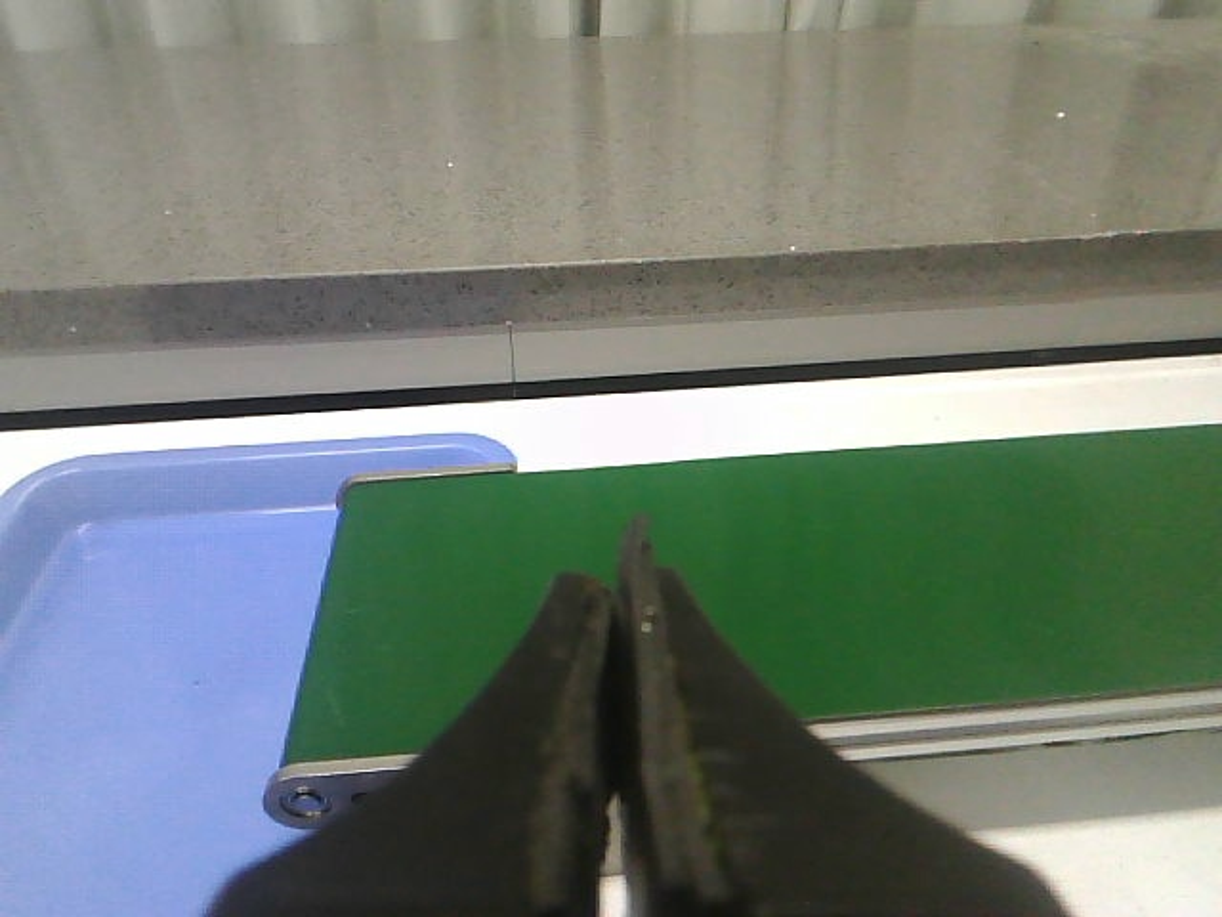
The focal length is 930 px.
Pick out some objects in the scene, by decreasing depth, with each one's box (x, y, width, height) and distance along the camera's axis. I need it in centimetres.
- blue plastic tray: [0, 436, 514, 481], 45.3 cm
- green board: [284, 426, 938, 338], 37.2 cm

